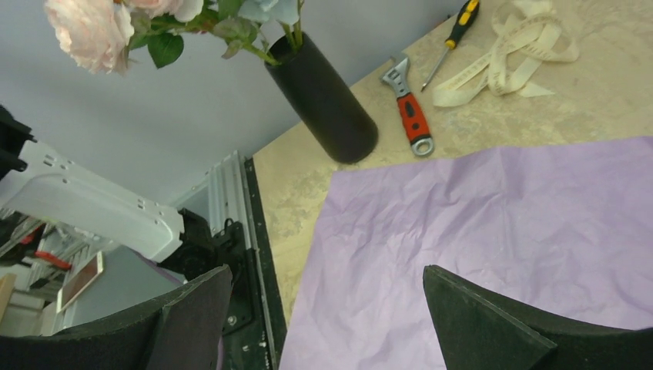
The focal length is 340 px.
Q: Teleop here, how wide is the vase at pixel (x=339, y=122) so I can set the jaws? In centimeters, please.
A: The vase at pixel (x=339, y=122): about 8.0 cm.
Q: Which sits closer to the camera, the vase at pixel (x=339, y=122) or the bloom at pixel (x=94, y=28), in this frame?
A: Going with the bloom.
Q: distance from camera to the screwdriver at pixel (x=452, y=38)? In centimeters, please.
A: I'd say 58.2 cm.
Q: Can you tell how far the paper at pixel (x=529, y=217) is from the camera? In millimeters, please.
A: About 386 mm from the camera.
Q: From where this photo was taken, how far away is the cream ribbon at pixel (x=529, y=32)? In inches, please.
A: The cream ribbon at pixel (x=529, y=32) sits about 20.2 in away.
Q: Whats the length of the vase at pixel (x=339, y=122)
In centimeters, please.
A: Maybe 22.1 cm.
